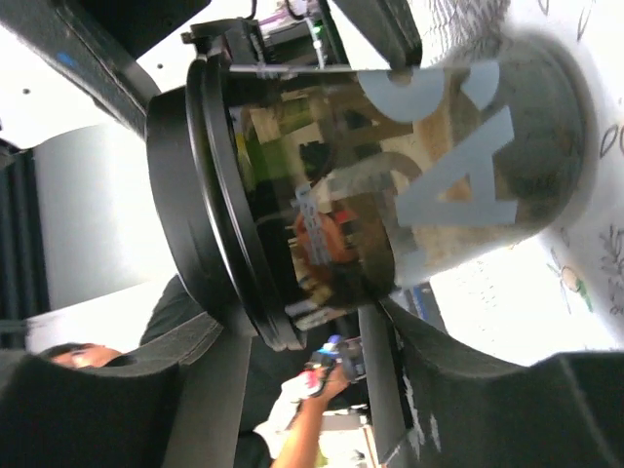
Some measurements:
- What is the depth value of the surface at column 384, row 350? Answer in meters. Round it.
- 0.10 meters
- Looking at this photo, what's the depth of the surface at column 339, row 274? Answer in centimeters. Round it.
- 9 centimeters
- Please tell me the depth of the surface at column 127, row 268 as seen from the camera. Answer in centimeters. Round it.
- 285 centimeters
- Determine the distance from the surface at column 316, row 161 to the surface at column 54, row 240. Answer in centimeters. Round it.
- 349 centimeters
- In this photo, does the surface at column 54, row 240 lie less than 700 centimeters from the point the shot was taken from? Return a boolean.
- true
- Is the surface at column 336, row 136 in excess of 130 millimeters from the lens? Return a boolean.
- false
